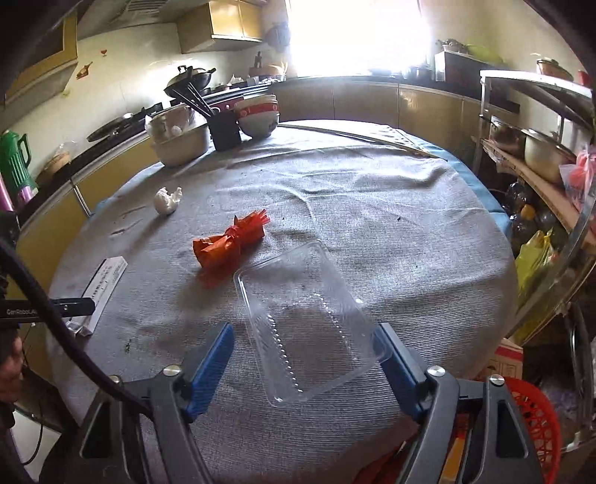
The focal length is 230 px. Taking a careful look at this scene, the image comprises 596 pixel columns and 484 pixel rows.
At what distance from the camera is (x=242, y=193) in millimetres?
305

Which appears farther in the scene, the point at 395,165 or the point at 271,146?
the point at 271,146

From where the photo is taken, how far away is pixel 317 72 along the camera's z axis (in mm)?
1533

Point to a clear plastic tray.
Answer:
[308,319]

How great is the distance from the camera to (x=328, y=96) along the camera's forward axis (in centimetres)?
121.1

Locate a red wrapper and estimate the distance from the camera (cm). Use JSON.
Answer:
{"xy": [229, 244], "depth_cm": 18.9}

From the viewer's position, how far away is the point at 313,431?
9.9 centimetres

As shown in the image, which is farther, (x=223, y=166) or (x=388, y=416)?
(x=223, y=166)

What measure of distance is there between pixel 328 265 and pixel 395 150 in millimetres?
319

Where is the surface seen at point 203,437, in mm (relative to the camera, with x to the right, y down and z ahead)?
(-59, 105, 99)

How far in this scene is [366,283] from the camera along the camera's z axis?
167 millimetres

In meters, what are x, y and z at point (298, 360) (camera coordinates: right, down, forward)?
(-0.002, 0.060, 0.132)

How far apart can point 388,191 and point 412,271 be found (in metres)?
0.136

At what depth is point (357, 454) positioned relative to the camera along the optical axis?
0.283 feet

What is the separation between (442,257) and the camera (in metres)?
0.170

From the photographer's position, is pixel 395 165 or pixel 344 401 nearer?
pixel 344 401

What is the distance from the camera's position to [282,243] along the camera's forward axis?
0.214 m

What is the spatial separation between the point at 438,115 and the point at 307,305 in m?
1.513

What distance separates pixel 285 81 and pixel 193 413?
174.0cm
